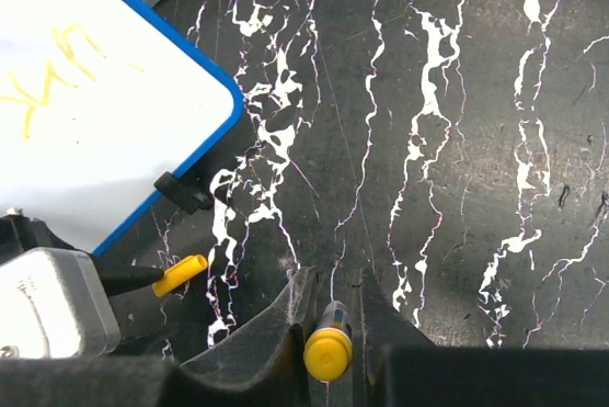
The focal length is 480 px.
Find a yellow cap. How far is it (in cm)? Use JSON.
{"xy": [329, 349], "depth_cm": 9.4}
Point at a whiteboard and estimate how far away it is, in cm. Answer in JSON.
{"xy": [64, 101], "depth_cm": 25.8}
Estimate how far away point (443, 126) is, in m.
0.28
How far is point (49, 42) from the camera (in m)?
0.24
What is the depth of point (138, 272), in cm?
29.8
